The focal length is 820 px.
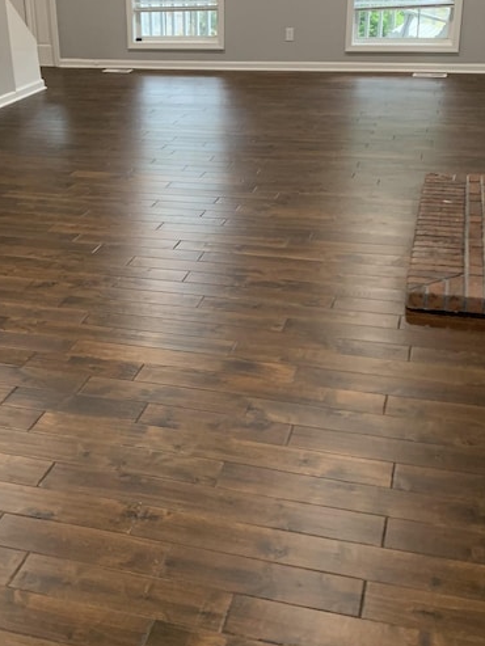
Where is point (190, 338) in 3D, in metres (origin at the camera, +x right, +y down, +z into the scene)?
(-0.19, 0.05, 2.92)

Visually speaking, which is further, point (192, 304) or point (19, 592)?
point (192, 304)

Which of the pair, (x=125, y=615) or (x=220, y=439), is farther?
(x=220, y=439)

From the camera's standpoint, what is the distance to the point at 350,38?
7.82 meters

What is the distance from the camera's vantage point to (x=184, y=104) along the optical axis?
6668 millimetres

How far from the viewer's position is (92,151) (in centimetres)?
533

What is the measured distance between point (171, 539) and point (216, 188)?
288 centimetres

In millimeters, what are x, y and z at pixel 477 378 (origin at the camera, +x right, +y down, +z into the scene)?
(740, 170, 2687)

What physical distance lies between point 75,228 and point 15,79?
3.54 m

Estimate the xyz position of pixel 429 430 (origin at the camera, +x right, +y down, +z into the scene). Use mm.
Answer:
(528, 303, 2416)

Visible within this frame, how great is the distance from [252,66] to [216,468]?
6.55 metres

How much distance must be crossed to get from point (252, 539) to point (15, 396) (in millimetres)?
969

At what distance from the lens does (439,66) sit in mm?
7769

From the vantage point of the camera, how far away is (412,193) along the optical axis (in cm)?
446

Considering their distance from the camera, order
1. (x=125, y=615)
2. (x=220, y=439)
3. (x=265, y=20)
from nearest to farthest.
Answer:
(x=125, y=615) < (x=220, y=439) < (x=265, y=20)

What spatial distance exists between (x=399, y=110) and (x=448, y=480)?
4.65 meters

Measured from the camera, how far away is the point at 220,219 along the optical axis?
4.08 metres

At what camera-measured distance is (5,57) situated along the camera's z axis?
6.69 metres

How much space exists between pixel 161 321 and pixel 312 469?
1019 mm

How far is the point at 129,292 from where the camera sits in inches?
129

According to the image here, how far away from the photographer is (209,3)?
8.00 m

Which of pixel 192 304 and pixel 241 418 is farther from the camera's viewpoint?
pixel 192 304

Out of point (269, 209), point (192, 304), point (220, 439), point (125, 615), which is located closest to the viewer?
point (125, 615)
